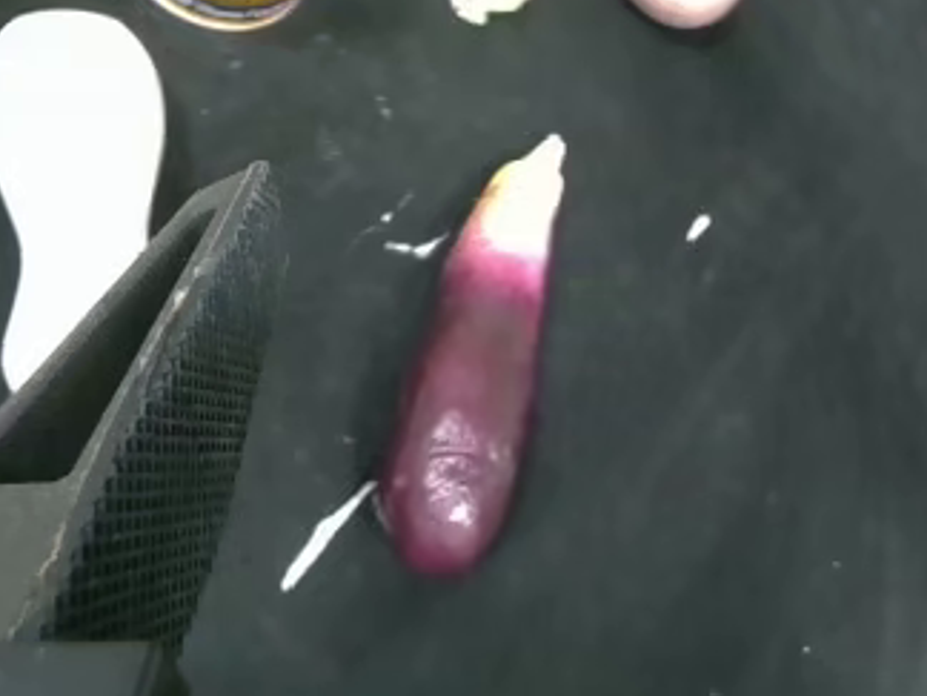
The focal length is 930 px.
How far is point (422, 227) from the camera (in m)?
0.34
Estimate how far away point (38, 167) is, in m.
0.26
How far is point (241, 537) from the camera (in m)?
0.27
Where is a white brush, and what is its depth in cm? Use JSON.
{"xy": [67, 84], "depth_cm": 27.2}
